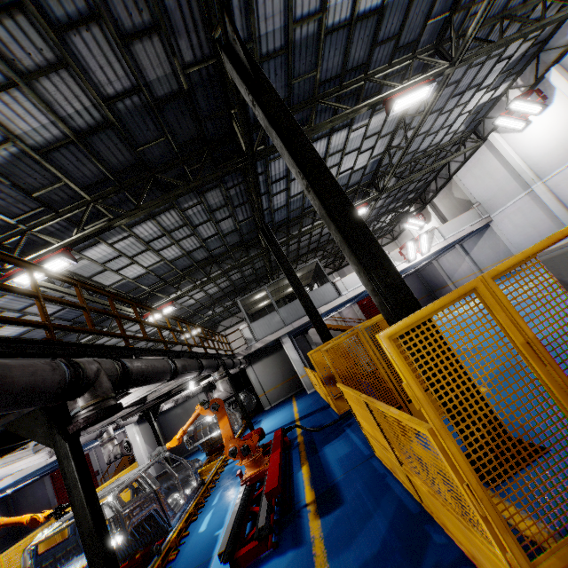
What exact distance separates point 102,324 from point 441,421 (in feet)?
60.9

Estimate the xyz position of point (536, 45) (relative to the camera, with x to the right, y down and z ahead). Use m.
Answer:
(11.57, -10.92, 13.02)

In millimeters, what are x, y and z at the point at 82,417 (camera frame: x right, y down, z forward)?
(-2416, 1598, 3398)

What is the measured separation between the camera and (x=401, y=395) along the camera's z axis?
5832 millimetres

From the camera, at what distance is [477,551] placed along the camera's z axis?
2.47 m

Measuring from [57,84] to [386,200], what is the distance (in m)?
20.4

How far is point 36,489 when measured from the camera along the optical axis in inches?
1041

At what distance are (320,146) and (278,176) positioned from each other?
2095 millimetres

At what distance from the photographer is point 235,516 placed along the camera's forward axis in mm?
5285

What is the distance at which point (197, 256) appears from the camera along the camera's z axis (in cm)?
1480

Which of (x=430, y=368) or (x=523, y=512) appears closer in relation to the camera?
(x=523, y=512)

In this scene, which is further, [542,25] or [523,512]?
[542,25]

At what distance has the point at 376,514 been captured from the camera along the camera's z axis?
3941 mm

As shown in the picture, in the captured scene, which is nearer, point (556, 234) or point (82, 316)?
point (556, 234)

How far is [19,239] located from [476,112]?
21.6 m

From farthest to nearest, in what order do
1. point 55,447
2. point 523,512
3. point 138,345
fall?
1. point 138,345
2. point 55,447
3. point 523,512

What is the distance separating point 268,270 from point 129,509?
16.7 m

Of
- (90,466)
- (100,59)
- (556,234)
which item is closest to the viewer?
(556,234)

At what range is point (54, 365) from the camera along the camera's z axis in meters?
3.06

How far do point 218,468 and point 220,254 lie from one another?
10132mm

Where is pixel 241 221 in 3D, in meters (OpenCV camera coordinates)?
(-2.06, -3.05, 13.85)

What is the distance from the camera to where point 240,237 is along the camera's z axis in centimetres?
1537

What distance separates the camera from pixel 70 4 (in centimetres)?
476
